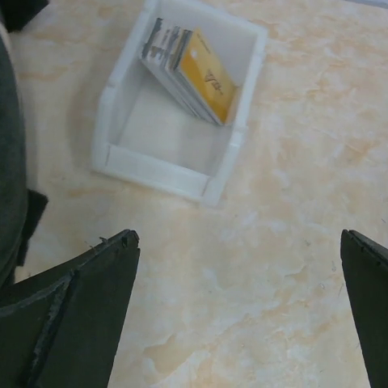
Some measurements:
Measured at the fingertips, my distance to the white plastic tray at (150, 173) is 7.3 inches.
